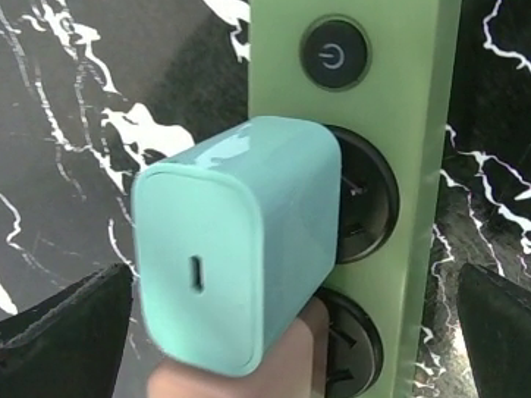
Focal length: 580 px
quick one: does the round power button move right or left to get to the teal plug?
Left

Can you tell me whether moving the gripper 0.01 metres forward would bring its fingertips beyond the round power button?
No

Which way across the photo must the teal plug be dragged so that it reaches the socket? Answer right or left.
Right

